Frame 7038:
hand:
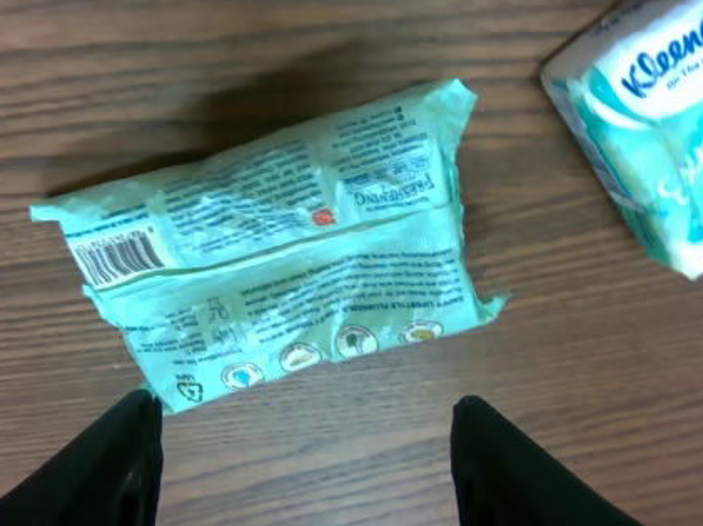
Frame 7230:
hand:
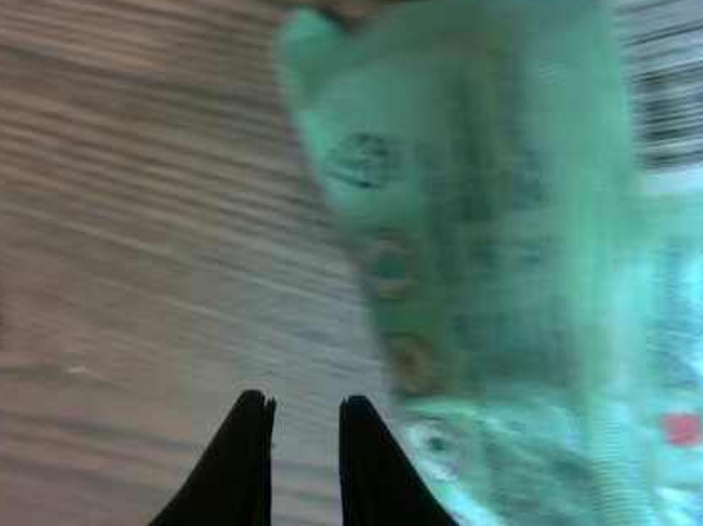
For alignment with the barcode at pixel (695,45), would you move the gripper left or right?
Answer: right
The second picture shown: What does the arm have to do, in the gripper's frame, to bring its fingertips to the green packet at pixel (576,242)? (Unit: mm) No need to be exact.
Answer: right 40, up 34, forward 3
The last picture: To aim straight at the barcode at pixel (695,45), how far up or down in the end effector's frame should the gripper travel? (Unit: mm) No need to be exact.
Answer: up 63
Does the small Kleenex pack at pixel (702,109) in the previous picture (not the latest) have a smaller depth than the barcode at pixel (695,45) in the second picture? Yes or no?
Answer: no
